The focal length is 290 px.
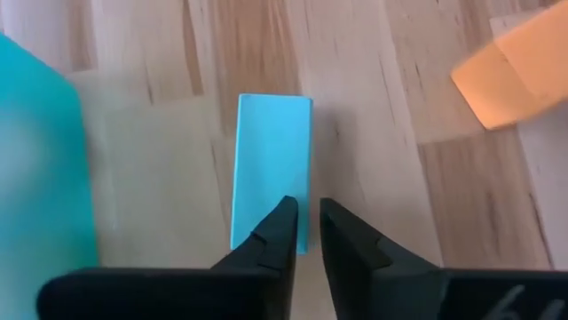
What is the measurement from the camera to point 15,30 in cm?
13.2

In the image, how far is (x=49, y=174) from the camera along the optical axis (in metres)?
0.10

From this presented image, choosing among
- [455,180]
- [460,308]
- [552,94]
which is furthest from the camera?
[455,180]

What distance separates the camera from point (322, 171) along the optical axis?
122mm

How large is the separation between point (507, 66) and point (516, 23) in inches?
1.78

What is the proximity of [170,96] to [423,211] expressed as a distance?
0.12 meters

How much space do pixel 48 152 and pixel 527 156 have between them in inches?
7.33

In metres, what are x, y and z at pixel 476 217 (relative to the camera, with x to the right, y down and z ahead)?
(0.079, 0.023, 0.118)

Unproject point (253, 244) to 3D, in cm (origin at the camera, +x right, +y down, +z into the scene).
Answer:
(-0.8, 2.0, 6.9)

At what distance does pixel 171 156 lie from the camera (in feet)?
0.41

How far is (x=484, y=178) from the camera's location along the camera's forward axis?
0.12 m

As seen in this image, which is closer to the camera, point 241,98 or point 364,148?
point 241,98

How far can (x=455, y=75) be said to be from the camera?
0.393 ft

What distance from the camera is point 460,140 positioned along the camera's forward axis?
12.1 cm

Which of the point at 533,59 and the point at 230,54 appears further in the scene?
the point at 230,54

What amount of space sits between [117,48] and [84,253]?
0.09 meters

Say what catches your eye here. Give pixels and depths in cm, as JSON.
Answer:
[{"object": "teal bar block", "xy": [271, 164], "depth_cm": 10.0}]

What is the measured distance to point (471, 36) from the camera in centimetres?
12.4
